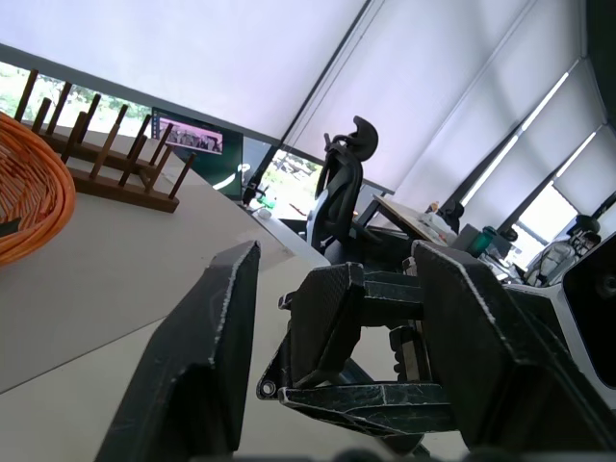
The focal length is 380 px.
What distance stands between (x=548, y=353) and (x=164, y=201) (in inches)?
20.76

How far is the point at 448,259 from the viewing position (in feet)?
0.272

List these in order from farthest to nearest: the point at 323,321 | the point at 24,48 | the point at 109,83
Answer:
the point at 109,83 → the point at 24,48 → the point at 323,321

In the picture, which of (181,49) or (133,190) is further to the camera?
(181,49)

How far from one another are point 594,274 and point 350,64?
150.2cm

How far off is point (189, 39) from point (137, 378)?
1009mm

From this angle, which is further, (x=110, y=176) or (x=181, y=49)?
(x=181, y=49)

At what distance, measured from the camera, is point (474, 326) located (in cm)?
6.9

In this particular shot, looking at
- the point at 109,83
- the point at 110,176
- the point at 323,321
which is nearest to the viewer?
the point at 323,321

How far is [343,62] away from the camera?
143.5 centimetres

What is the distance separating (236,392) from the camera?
0.070 m

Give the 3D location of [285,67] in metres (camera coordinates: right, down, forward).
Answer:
(-0.071, -0.533, 1.242)

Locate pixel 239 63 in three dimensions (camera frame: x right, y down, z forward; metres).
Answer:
(-0.193, -0.476, 1.076)

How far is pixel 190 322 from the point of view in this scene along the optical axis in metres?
0.066

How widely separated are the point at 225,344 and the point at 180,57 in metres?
0.998

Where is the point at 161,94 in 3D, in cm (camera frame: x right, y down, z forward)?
(-35.5, -32.9, 91.7)

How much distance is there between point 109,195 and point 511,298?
50.7 cm

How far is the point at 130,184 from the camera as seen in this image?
0.510 m

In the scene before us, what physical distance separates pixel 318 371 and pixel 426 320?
1.30 inches

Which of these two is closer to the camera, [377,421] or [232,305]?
[232,305]

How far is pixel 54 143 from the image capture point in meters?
0.457

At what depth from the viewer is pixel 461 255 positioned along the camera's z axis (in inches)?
3.33

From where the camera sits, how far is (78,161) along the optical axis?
18.94 inches
